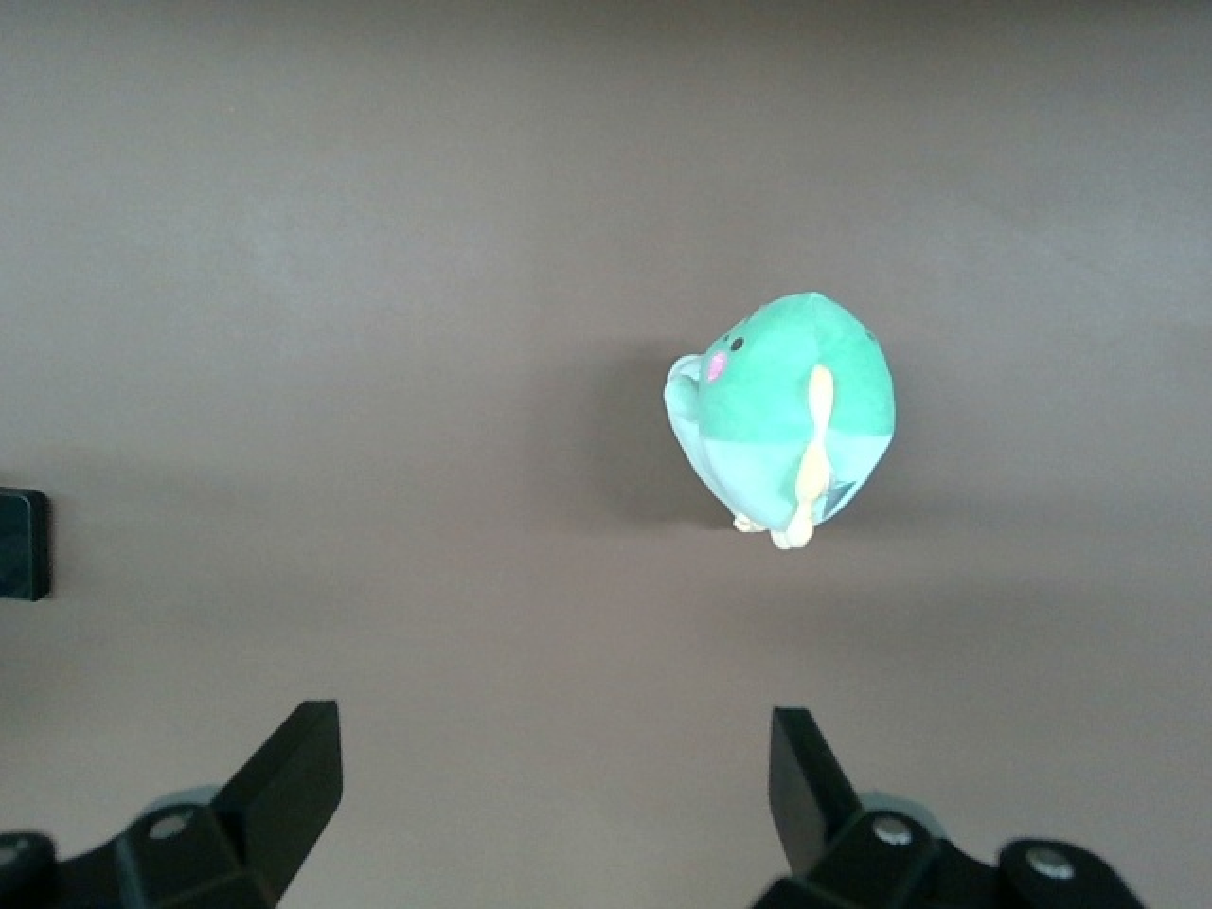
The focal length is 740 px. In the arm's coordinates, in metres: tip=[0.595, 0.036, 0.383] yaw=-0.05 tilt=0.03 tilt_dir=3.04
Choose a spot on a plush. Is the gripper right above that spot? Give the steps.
Plush: at (784, 411)
Spot straight below the gripper: (606, 478)
Gap right in the picture: about 0.094 m
Gap up in the picture: about 0.058 m
Picture right, in the arm's axes = (cos(yaw), sin(yaw)) = (cos(-0.05), sin(-0.05)) = (0.999, -0.050)
Picture up, in the arm's axes = (-sin(yaw), cos(yaw)) = (0.050, 0.999)
Move = gap right * picture right + gap up * picture up = 0.094 * (0.999, -0.050) + 0.058 * (0.050, 0.999) = (0.097, 0.053) m
New position = tip + move = (0.595, 0.036) + (0.097, 0.053) = (0.692, 0.089) m
Distance to move = sqrt(0.097^2 + 0.053^2) = 0.111 m
Lined up (within 0.02 m)? 0.111 >= 0.02, so no
